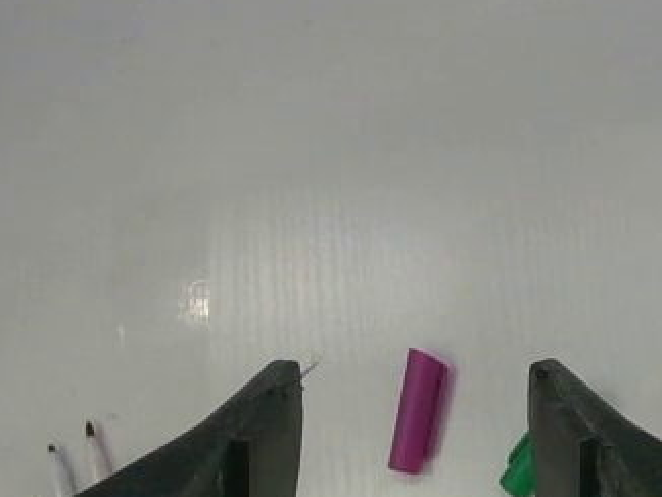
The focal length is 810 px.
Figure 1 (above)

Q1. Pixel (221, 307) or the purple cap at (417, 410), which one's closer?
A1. The purple cap at (417, 410).

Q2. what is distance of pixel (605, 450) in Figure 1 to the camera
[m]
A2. Approximately 0.094 metres.

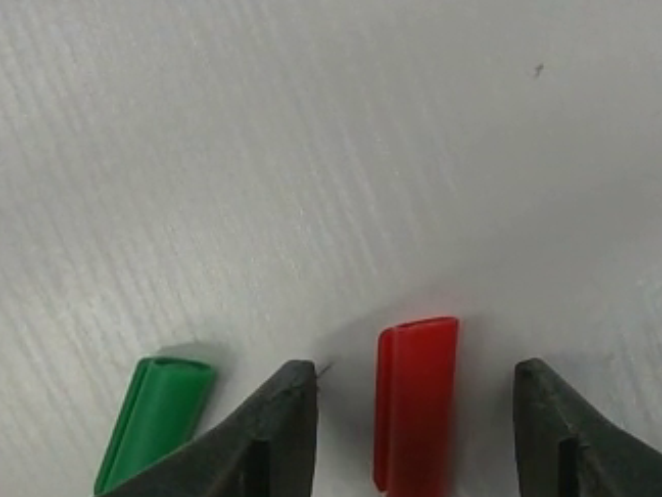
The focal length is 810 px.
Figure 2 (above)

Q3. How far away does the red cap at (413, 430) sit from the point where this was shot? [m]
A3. Approximately 0.144 metres.

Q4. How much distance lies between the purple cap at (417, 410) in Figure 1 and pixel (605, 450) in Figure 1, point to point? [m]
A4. Approximately 0.175 metres.

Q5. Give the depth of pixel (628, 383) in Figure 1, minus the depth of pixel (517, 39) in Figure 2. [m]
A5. 0.107 metres.

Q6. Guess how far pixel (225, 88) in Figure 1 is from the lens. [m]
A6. Approximately 0.353 metres.

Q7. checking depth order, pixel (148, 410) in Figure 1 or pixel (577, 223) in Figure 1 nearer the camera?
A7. Pixel (577, 223) in Figure 1.

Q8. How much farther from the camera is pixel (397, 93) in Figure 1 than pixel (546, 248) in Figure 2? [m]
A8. 0.172 metres.

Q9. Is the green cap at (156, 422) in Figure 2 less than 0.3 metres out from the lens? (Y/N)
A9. Y.

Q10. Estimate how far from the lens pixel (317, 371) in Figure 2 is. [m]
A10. Approximately 0.153 metres.

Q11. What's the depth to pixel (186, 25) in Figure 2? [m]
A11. Approximately 0.149 metres.

